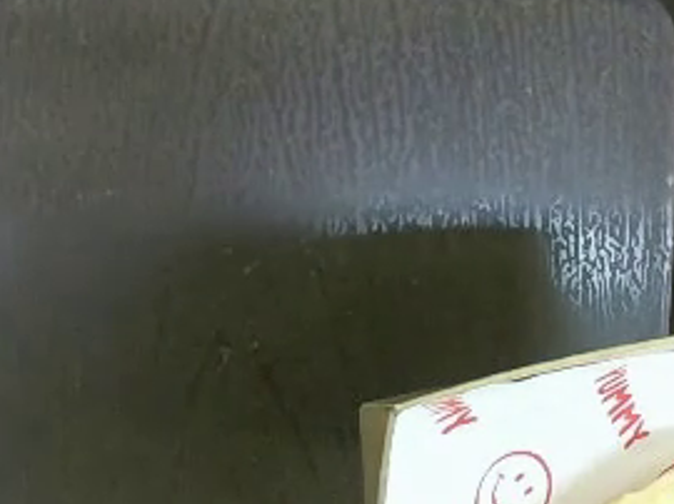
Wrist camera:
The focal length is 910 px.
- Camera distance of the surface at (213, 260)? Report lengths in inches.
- 10.5 in.
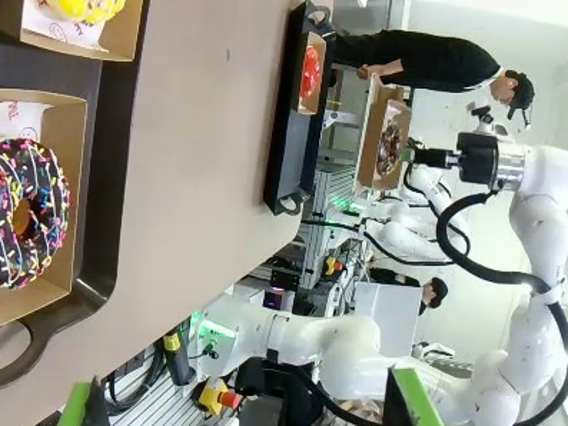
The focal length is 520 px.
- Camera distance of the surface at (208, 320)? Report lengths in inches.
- 44.0 in.
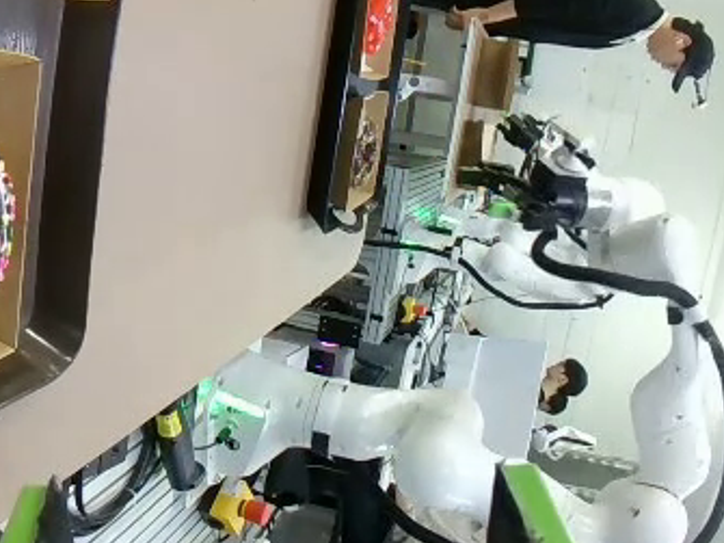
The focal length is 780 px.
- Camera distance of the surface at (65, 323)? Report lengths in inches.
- 17.1 in.
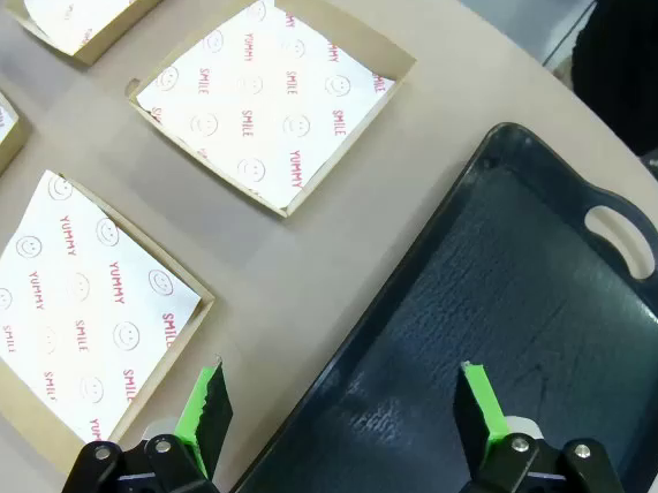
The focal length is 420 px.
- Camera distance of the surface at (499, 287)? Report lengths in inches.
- 10.3 in.
